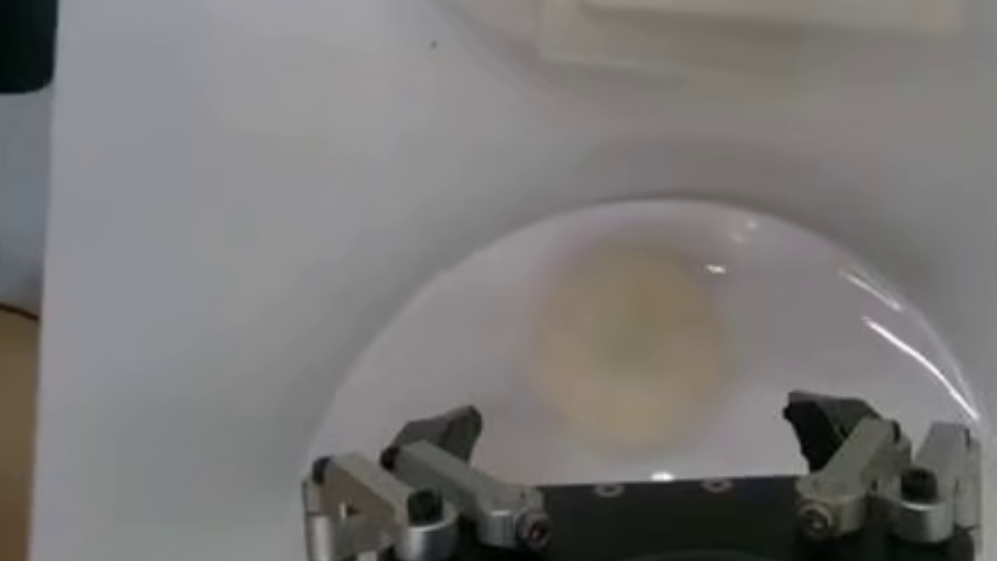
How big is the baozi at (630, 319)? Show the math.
True span ≈ 8.6 cm
Edge pixels: (630, 249), (630, 445)
Span in the image = 445 - 249 = 196 px
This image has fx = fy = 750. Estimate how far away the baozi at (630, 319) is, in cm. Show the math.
Depth = focal length * true span / span in the image = 750 * 8.6 / 196 = 32.9 cm
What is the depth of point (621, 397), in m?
0.328
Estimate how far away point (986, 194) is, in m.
0.364
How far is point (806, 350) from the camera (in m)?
0.342
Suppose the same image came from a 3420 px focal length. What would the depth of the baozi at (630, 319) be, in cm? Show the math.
Depth = focal length * true span / span in the image = 3420 * 8.6 / 196 = 150.1 cm
